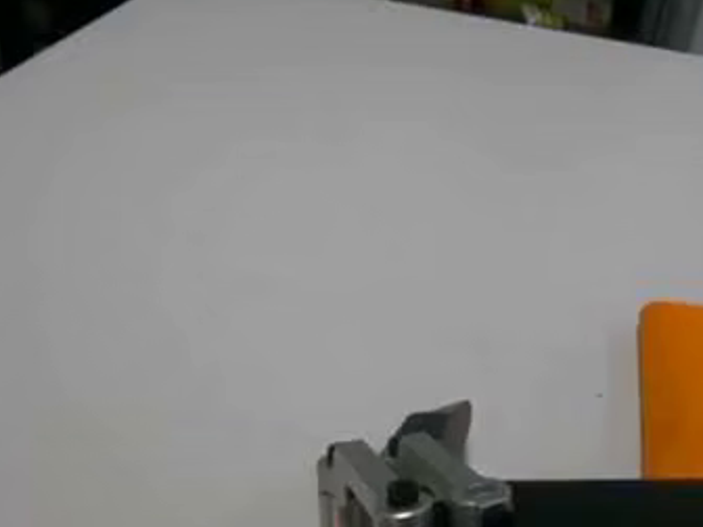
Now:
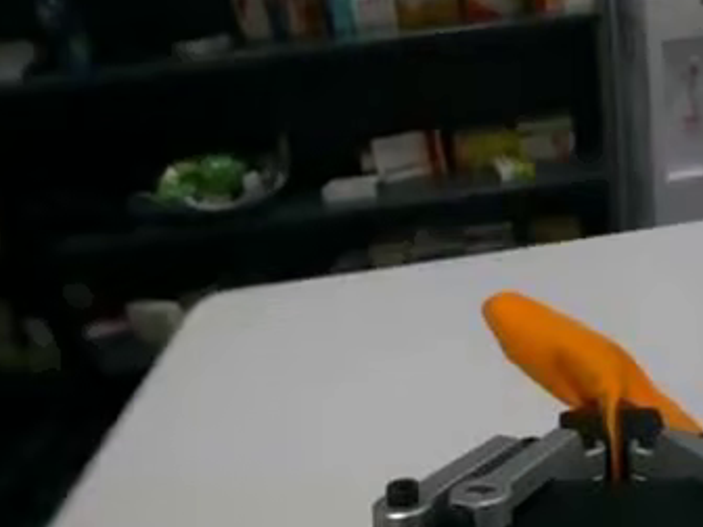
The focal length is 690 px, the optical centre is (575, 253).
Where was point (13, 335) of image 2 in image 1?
out of view
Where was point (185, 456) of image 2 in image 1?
[131, 95]
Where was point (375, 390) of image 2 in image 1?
[375, 101]
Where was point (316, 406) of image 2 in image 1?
[302, 96]
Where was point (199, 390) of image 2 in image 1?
[165, 44]
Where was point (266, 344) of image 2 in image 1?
[255, 28]
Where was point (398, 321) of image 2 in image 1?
[414, 52]
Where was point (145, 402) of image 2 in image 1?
[95, 37]
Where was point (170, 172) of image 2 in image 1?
out of view
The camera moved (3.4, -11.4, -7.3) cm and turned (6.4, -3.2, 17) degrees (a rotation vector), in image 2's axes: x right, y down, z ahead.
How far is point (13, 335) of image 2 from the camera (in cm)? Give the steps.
Same point in image 1: out of view, so can't triangulate
Estimated depth ≈ 184.4 cm
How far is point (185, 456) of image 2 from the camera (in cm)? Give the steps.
Same point in image 1: (131, 95)
Lens distortion: small
Corrected for the turn = (131, 95) rotated by (-6.4, 3.2, -17) degrees = (172, 302)
Parallax in y = 302 - 456 = -154 px
Pixels from centre = 302 - 253 = 49 px
Depth = (focal length * move down - pixels from centre * move ahead) / parallax = (690 * (-11.4) - 49 * (-7.3)) / (-154) = (-7866 - (-357.7)) / (-154) = -7508.3 / (-154) = 48.8 cm
